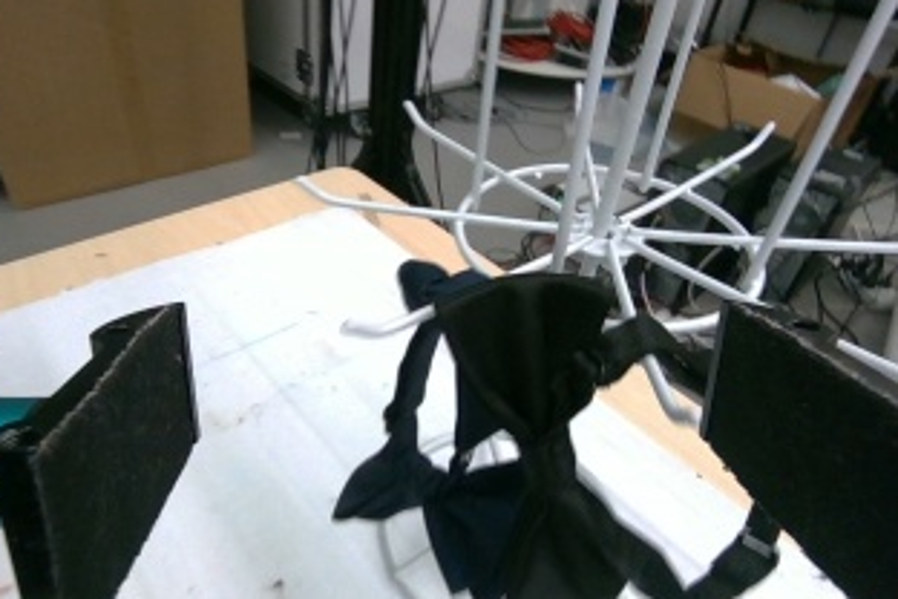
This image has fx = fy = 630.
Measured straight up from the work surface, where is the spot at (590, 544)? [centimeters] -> 15.1 cm
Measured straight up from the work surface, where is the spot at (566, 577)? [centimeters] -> 13.7 cm
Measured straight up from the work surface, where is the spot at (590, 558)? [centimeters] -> 14.6 cm
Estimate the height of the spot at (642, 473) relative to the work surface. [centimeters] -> 0.0 cm
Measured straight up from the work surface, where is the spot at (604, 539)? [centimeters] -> 15.3 cm
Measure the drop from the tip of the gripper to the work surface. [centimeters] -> 23.6 cm
